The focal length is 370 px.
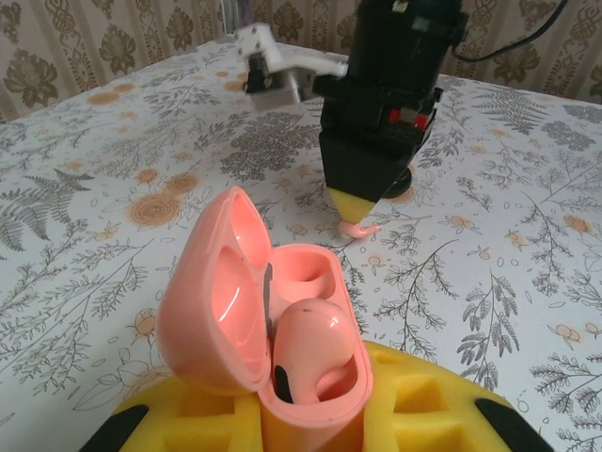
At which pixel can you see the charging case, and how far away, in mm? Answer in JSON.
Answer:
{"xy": [316, 400], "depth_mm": 65}

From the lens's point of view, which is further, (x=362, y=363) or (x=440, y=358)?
(x=440, y=358)

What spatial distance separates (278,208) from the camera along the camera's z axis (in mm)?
328

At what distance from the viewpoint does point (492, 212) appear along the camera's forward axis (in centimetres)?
33.2

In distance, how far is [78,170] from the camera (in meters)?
0.365

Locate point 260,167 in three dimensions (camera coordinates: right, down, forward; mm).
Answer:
(-45, -61, 376)

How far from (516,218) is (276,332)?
1.063ft

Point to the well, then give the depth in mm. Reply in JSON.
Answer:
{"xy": [305, 273], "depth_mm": 104}

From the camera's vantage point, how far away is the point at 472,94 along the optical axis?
0.531m

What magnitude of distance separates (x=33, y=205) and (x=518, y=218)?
0.434 m

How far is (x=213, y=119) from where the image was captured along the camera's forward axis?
17.89 inches

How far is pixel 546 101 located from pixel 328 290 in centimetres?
58.2

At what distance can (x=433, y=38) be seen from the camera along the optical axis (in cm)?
19.6

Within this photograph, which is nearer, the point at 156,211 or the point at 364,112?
the point at 364,112

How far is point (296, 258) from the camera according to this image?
0.342 ft

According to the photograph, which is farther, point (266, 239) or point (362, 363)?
point (266, 239)

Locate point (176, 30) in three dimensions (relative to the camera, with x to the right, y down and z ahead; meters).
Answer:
(-0.231, -0.354, 0.657)

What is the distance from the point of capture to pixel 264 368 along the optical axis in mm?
63

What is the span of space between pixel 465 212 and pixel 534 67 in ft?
1.343
